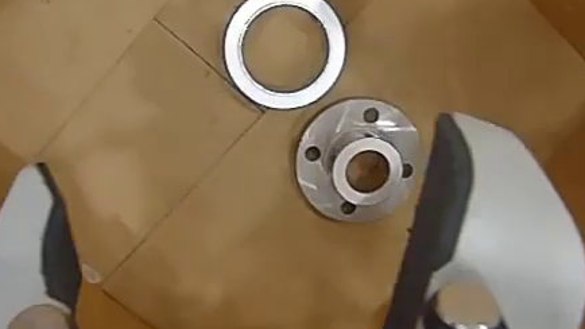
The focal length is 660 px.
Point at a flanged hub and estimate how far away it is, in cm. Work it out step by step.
Location: (360, 162)
Edges: (340, 221), (372, 99)
Apparent span = sqrt((372 - 340)**2 + (221 - 99)**2) = 126 px
Actual span ~ 5.5 cm
Depth = focal length * actual span / apparent span = 660 * 5.5 / 126 = 28.8 cm
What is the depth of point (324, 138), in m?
0.28
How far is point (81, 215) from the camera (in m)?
0.28
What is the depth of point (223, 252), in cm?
29.5
